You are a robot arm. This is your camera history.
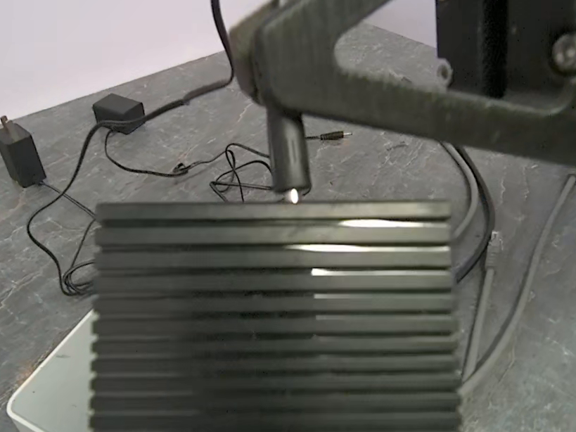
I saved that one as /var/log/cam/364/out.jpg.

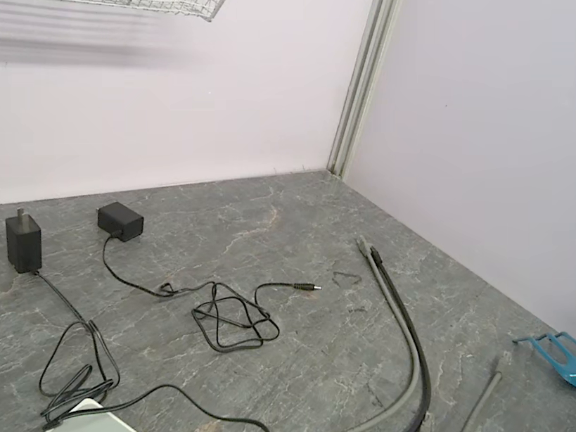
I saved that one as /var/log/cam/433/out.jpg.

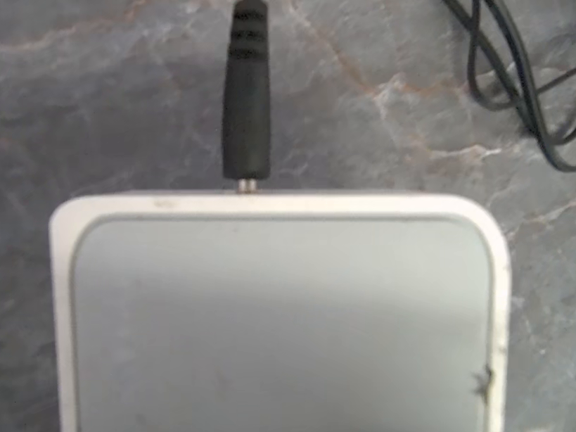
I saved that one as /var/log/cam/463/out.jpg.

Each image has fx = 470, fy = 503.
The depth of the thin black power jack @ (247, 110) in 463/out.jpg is 3 in.
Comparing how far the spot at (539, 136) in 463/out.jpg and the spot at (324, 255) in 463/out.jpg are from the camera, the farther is the spot at (539, 136) in 463/out.jpg.
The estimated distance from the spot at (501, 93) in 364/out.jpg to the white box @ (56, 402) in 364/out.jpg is 11 in.
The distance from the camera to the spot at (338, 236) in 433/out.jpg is 30 in.
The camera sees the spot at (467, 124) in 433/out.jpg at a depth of 33 in.
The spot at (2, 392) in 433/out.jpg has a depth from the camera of 15 in.
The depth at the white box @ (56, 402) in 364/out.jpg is 11 in.
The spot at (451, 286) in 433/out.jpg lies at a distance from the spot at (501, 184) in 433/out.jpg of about 8 in.
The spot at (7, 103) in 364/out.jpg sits 23 in from the camera.
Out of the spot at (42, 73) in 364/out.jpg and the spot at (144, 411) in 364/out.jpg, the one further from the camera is the spot at (42, 73) in 364/out.jpg.
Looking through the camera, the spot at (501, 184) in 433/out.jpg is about 32 in away.
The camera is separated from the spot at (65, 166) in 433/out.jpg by 26 in.
